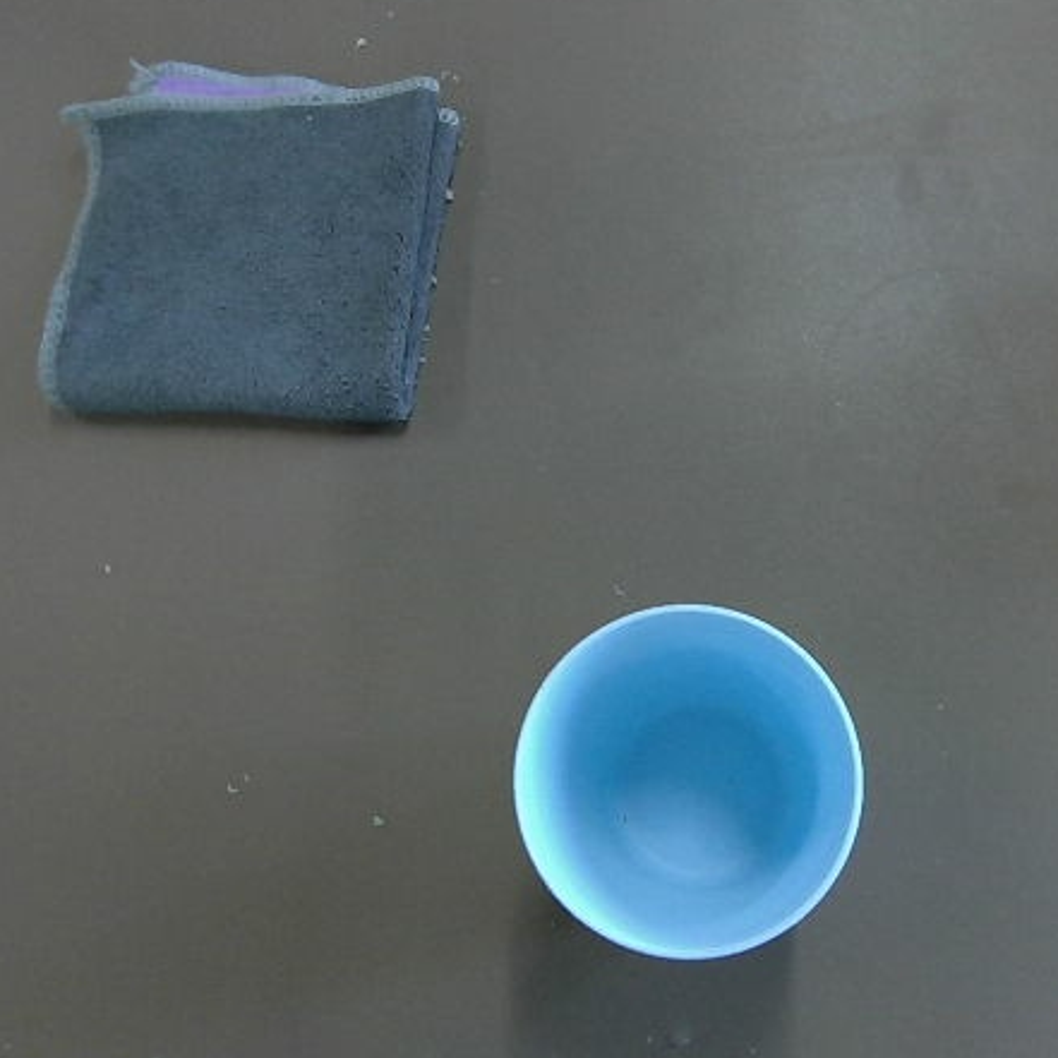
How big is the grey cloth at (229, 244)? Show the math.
True size ≈ 12.5 cm
Opposite edges: (74, 235), (435, 257)
Size in pixels = sqrt((435 - 74)^2 + (257 - 235)^2) = 362 px
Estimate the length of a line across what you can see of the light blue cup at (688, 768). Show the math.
True size ≈ 7.6 cm
Opposite edges: (688, 605), (688, 958)
Size in pixels = 958 - 605 = 353 px
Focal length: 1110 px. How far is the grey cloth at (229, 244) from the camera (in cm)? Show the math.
Depth = focal length * true size / size in pixels = 1110 * 12.5 / 362 = 38.3 cm
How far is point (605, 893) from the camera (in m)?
0.26
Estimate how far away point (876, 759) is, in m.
0.32
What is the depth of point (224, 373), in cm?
35.9
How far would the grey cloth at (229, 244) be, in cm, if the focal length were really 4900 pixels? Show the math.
Depth = focal length * true size / size in pixels = 4900 * 12.5 / 362 = 169.2 cm
